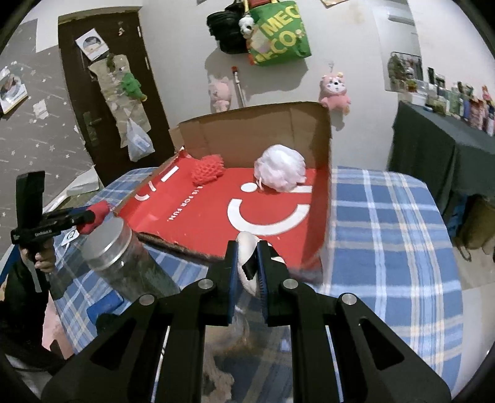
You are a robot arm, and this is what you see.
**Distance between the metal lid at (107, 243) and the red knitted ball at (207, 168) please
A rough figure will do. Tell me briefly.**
It's about 31 cm.

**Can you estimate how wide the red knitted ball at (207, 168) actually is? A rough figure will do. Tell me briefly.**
Around 8 cm, I'd say.

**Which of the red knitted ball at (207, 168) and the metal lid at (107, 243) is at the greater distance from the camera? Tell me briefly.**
The red knitted ball is further away.

